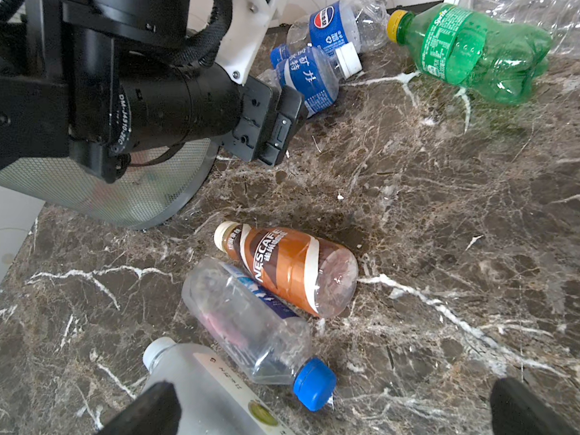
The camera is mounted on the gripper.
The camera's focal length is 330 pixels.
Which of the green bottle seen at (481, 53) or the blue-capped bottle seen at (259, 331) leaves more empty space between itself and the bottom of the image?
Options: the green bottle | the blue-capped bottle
the green bottle

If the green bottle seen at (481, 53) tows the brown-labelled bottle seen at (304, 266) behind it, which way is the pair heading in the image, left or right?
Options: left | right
right

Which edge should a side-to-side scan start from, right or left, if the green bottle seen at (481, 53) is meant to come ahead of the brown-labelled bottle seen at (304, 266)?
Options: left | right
right

